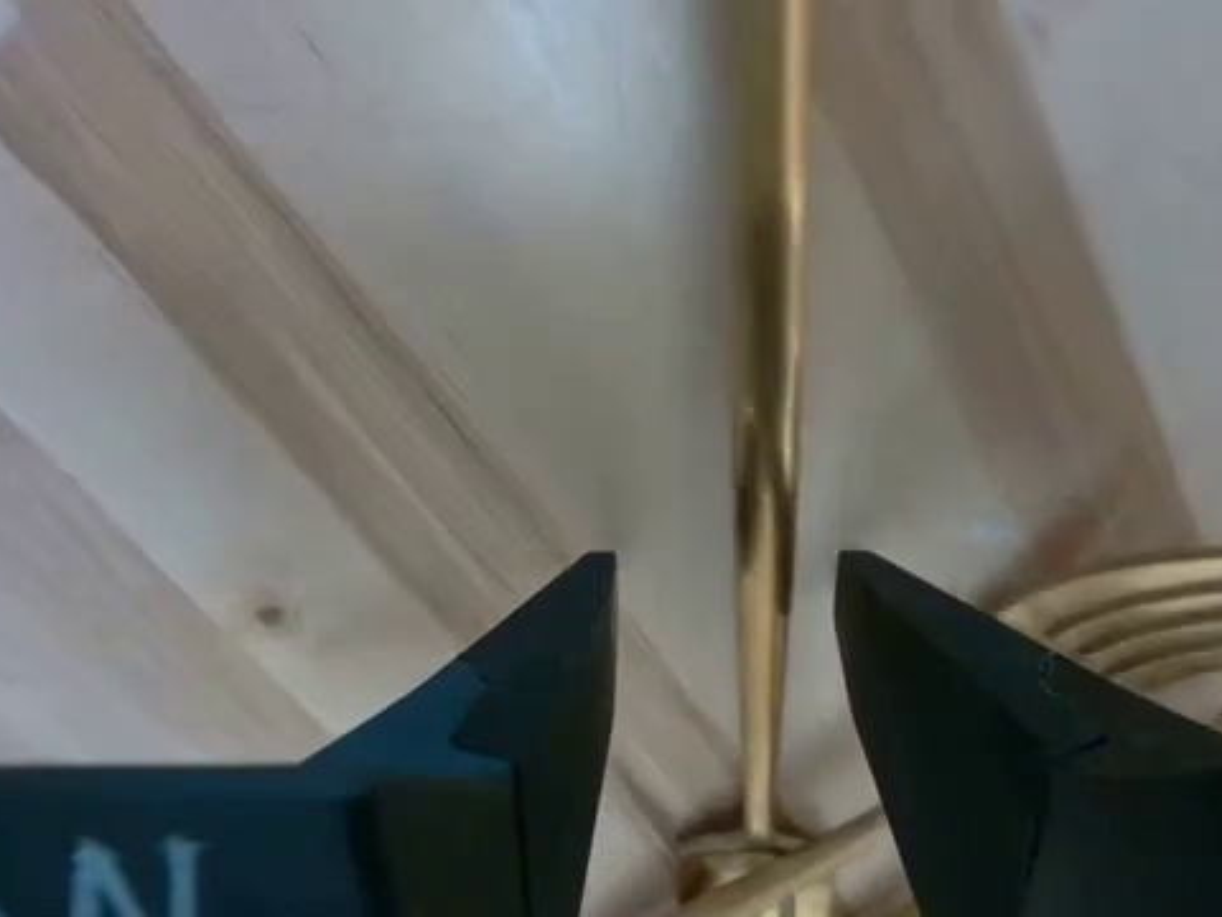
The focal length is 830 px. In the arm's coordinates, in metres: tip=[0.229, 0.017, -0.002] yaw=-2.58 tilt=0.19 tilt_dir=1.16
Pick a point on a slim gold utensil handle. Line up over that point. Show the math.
Slim gold utensil handle: at (767, 383)
Spot straight below the gripper: (750, 580)
Gap right in the image ≈ 0.001 m
Gap up in the image ≈ 0.029 m
Image right, in the arm's axes = (cos(yaw), sin(yaw)) = (cos(-2.58), sin(-2.58)) = (-0.846, -0.533)
Image up, in the arm's axes = (-sin(yaw), cos(yaw)) = (0.533, -0.846)
Move = gap right × image right + gap up × image up = 0.001 × (-0.846, -0.533) + 0.029 × (0.533, -0.846) = (0.015, -0.025) m
Target = tip + move = (0.229, 0.017) + (0.015, -0.025) = (0.244, -0.008) m
Length of the move = √(0.015² + (-0.025)²) = 0.029 m
Lined up already (within 0.02 m)? 0.029 ≥ 0.02, so no
